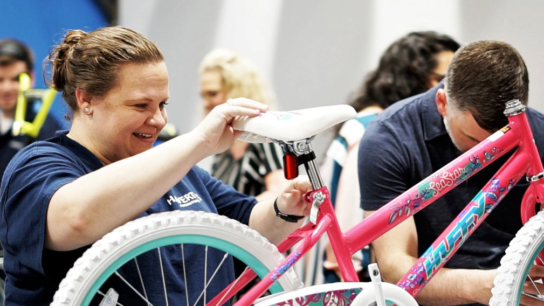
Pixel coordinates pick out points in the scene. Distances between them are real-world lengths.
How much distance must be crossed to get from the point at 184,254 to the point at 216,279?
86 millimetres

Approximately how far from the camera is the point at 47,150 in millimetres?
2182

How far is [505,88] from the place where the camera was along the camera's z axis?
8.18ft

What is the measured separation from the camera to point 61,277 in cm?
210

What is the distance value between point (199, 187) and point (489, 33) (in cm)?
387

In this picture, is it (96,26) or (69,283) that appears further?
(96,26)

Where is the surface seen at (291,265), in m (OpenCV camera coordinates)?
(0.03, 0.18, 2.15)

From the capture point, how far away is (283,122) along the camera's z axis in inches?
82.1

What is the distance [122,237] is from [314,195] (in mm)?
434

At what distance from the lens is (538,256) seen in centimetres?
250

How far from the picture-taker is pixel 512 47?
2.54m

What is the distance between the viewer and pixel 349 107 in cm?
215

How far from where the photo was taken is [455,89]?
262cm

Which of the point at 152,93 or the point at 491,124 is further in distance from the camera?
the point at 491,124

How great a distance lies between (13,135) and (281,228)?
3494 millimetres

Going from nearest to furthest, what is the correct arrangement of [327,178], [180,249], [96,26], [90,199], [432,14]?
[90,199] < [180,249] < [327,178] < [432,14] < [96,26]

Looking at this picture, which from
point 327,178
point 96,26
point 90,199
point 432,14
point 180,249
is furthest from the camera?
point 96,26

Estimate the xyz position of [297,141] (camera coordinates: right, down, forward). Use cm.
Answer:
(4, -2, 214)

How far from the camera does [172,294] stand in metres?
2.19

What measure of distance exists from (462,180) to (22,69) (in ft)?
13.1

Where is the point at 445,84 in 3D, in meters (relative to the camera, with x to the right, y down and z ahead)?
(0.36, -0.14, 2.74)

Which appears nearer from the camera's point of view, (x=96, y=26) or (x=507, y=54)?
(x=507, y=54)

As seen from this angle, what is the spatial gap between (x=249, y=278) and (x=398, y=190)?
2.38 feet
